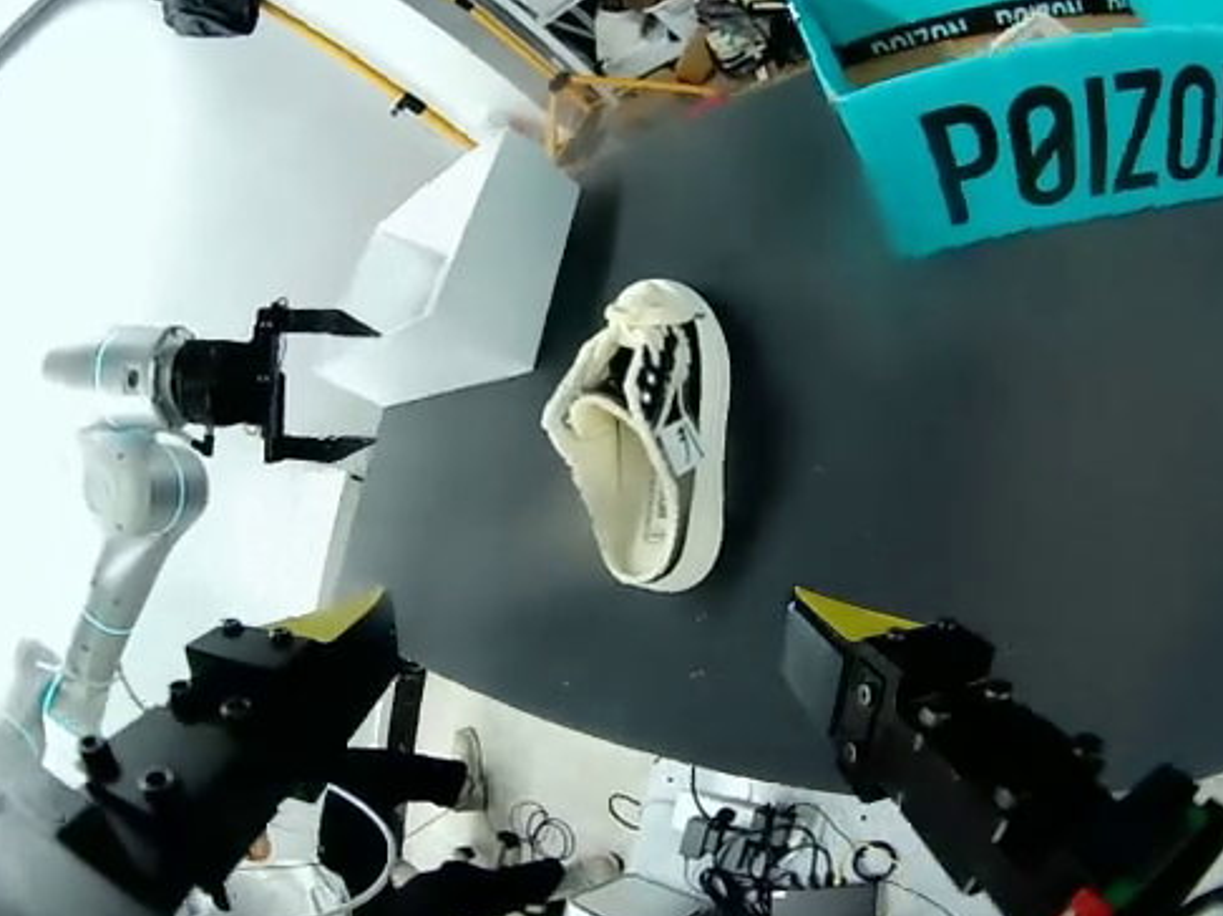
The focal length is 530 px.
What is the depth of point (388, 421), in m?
0.81
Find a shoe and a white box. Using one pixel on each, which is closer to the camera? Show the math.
Shoe: pixel (653, 434), depth: about 33.4 cm
White box: pixel (466, 270), depth: about 53.2 cm
Depths: 33.4 < 53.2
Closer to the camera: shoe
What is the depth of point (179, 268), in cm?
122.8
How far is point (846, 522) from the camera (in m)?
0.31
